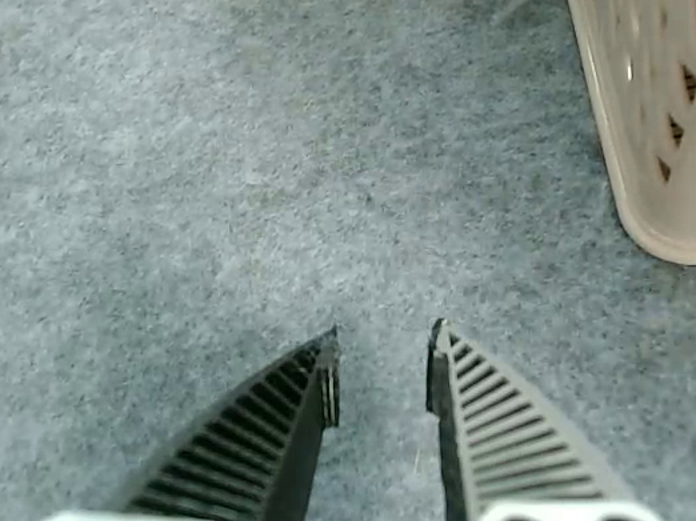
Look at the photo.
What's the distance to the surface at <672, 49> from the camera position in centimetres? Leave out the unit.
11.5
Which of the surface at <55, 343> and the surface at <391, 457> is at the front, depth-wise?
surface at <391, 457>
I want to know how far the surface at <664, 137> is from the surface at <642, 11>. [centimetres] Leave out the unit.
2.8
